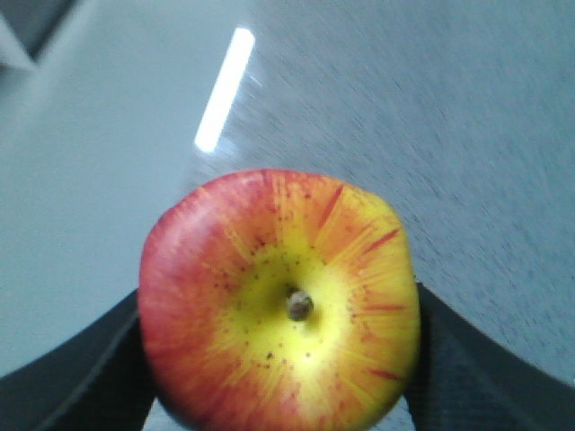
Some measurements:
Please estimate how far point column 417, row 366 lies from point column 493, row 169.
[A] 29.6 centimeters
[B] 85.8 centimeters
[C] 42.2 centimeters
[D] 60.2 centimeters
C

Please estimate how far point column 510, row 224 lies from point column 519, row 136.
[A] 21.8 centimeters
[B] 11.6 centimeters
B

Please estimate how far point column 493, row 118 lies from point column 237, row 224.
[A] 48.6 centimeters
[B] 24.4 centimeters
A

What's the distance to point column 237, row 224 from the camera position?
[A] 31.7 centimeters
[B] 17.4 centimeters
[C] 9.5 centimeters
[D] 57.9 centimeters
C

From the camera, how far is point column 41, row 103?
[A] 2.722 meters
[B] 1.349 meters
B

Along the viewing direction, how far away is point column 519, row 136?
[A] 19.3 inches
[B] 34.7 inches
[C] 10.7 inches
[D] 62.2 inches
A

